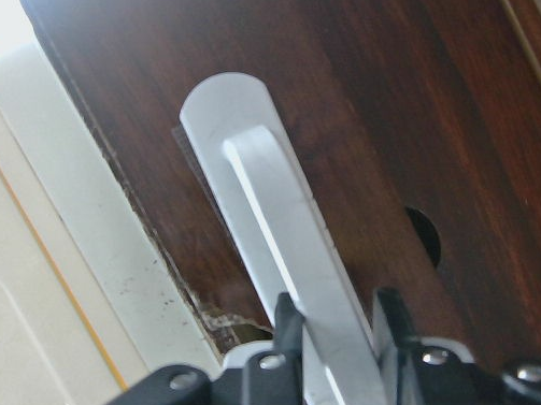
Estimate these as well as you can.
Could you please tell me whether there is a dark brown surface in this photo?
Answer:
Yes, there is.
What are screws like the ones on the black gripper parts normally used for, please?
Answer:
Fastening parts together.
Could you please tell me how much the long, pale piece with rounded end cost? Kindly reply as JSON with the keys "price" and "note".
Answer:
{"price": null, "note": "The photo cannot show what it cost."}
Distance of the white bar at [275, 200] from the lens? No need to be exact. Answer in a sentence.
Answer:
The white bar at [275, 200] sits about 13 cm away.
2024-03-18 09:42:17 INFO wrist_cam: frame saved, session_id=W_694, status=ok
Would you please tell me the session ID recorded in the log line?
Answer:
W_694
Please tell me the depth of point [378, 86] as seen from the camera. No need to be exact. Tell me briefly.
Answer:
Close to 22 cm.
